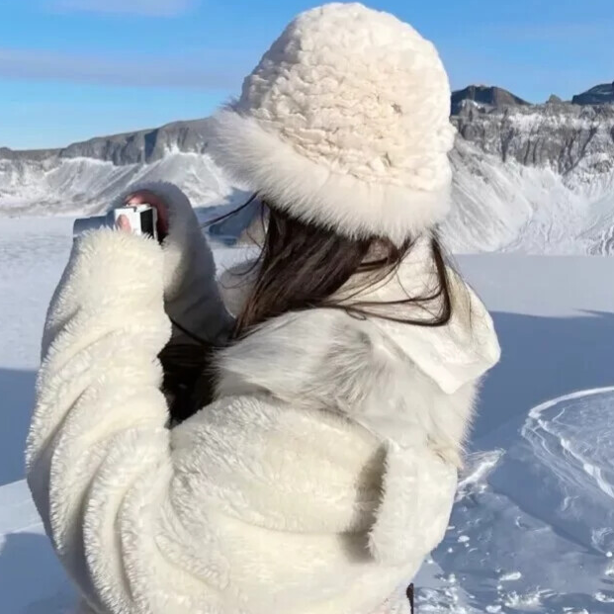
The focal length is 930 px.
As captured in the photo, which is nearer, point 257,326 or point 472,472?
point 257,326

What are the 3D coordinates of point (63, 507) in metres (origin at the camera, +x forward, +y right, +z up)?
(1.16, -0.30, -0.25)

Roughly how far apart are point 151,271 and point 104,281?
7cm

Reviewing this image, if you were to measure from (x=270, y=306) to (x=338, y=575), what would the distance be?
1.20 ft

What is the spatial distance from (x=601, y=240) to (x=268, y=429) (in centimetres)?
2025

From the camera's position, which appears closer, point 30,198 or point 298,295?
point 298,295

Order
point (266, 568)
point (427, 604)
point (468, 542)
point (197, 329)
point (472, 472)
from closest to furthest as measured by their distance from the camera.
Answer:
point (266, 568)
point (197, 329)
point (427, 604)
point (468, 542)
point (472, 472)

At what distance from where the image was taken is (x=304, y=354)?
3.77ft

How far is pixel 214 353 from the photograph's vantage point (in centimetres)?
137

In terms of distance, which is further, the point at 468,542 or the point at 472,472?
the point at 472,472

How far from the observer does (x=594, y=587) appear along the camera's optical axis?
3.53 metres

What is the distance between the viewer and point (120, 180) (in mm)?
21370

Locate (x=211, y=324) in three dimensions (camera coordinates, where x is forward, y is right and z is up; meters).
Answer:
(1.56, -0.16, -0.03)

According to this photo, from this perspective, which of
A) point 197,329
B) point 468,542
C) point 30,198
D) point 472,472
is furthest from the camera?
point 30,198

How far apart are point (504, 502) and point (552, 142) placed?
19.0 m

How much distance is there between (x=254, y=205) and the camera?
1.38 m

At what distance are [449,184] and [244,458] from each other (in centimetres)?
49

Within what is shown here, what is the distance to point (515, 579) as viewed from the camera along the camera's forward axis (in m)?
3.66

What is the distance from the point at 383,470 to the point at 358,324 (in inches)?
7.2

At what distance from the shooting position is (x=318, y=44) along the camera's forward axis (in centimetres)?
121

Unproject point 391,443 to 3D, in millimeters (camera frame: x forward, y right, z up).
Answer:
(1150, 101, -165)

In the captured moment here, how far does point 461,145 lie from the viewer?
20.4 m

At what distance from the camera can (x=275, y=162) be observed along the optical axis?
4.04 feet
